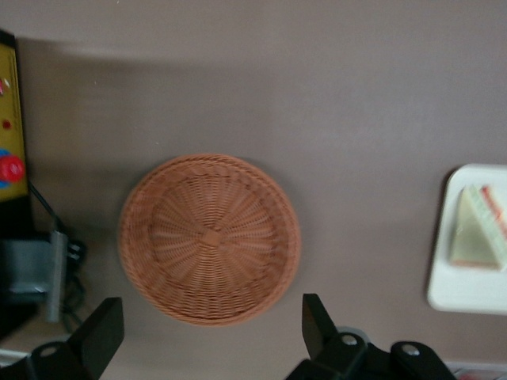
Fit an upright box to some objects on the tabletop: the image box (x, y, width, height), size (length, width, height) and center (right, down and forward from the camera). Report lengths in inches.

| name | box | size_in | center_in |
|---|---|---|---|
| brown wicker basket | [119, 154, 181, 171] | [11.2, 11.2, 2.1] | [-2.8, 3.3, 20.5] |

